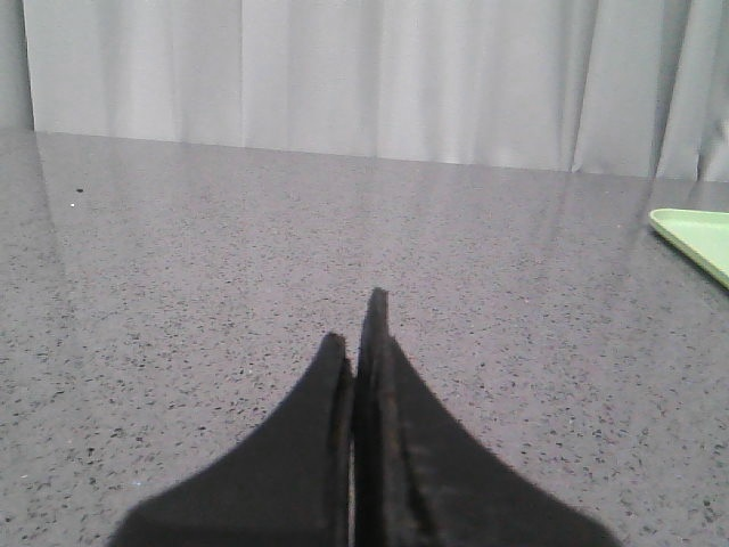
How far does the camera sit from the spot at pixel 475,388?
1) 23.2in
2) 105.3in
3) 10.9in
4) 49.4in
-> 3) 10.9in
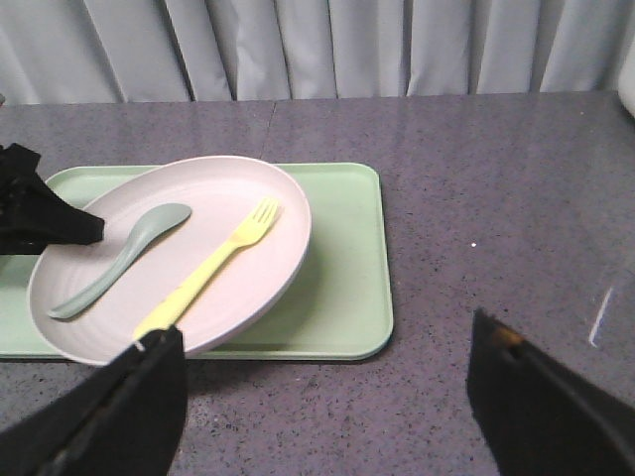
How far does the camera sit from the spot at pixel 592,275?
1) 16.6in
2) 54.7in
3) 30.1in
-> 1) 16.6in
